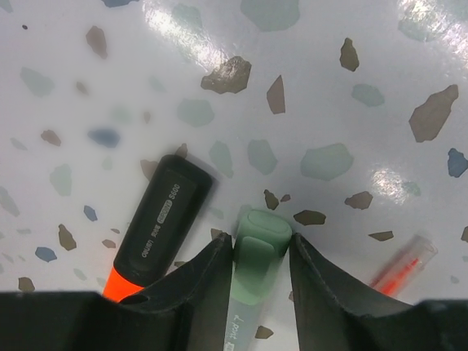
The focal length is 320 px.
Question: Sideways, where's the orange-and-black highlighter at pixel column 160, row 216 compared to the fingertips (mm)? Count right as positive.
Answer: -45

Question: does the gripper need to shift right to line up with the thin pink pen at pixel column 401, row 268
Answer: Yes

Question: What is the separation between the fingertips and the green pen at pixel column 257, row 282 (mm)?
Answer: 19

